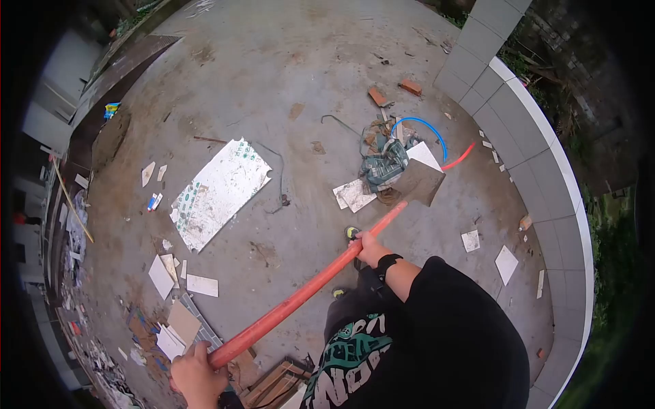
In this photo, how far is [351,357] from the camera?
0.29 metres

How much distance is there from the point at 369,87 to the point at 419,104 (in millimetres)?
454

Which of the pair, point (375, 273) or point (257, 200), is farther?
point (257, 200)

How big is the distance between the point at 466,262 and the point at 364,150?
44.63 inches

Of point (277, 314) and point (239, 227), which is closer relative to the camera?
point (277, 314)

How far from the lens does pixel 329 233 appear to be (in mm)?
1344

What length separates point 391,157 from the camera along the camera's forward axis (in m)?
1.34

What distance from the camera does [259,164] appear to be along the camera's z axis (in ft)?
4.59

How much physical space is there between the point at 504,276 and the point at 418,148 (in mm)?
1343

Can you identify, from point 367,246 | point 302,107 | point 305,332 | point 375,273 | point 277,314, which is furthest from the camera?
point 302,107

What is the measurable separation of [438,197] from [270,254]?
1.26 meters

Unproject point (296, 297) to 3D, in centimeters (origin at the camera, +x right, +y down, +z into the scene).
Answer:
(-7.3, 18.4, 39.8)

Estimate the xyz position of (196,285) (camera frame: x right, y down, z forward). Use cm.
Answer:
(-105.0, 60.2, 128.8)

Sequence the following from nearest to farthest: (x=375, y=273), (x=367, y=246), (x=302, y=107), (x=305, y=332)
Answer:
(x=375, y=273)
(x=367, y=246)
(x=305, y=332)
(x=302, y=107)

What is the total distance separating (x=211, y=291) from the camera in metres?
1.27

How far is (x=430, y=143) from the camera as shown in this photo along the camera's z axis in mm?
1446

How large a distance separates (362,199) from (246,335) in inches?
45.22

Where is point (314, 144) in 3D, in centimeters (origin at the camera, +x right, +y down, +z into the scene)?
(-13.0, -45.2, 144.4)

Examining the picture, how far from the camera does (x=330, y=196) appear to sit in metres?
1.38

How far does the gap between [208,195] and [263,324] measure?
4.443 feet

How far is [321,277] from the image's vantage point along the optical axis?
0.46 meters

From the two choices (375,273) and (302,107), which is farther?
(302,107)

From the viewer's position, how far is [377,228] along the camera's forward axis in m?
0.68
